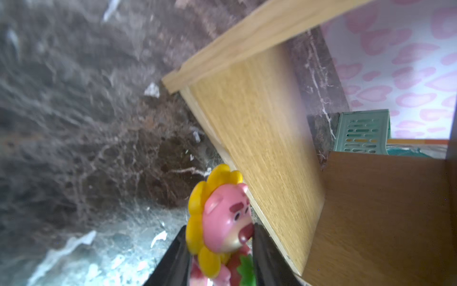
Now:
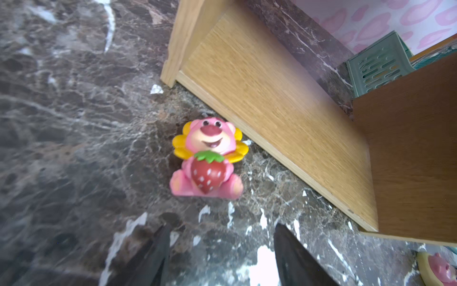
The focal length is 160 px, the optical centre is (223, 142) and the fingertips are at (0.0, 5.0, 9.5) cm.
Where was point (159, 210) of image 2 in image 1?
[111, 230]
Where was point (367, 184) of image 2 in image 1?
[310, 234]
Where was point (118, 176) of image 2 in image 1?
[73, 185]
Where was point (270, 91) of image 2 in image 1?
[268, 132]
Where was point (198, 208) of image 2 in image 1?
[154, 233]
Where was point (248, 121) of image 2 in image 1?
[236, 160]
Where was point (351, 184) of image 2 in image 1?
[298, 233]
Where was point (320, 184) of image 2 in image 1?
[274, 231]
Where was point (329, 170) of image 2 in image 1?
[287, 219]
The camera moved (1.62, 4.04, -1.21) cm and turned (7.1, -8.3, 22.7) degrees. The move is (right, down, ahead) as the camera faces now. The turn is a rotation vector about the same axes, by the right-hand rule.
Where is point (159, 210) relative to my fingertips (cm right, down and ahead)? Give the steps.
In image 1: (111, 230)
Lens distortion: small
With the camera's turn undone = (111, 230) rotated by (-7.1, 8.3, -22.7) degrees = (179, 284)
Shift in y = 284 - 210 = 74 px
Pixels from centre = 284 - 142 = 142 px
Depth = (focal length * move down - pixels from centre * move ahead) / shift = (160 * 4.04 - 142 * (-1.21)) / 74 = (646.4 - (-171.82)) / 74 = 818.22 / 74 = 11.1 cm
Right of the camera ≈ -4.4 cm
Down from the camera ≈ 4.4 cm
From the fingertips = (right, down, depth) - fingertips = (-4.4, 4.4, 11.1) - (0.0, 5.0, 9.5) = (-4.4, -0.6, 1.6) cm
If I closed now, would that point be between the fingertips? no
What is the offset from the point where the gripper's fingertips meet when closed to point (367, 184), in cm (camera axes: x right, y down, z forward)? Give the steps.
In image 1: (310, 234)
Lens distortion: small, but non-square pixels can throw off triangulation
Depth ≈ 23.2 cm
Right of the camera ≈ 20.9 cm
Down from the camera ≈ 5.7 cm
From the fingertips = (right, down, depth) - fingertips = (20.9, 5.7, 23.2) - (0.0, 5.0, 9.5) = (20.9, 0.7, 13.7) cm
If I closed now, would that point be between the fingertips? no
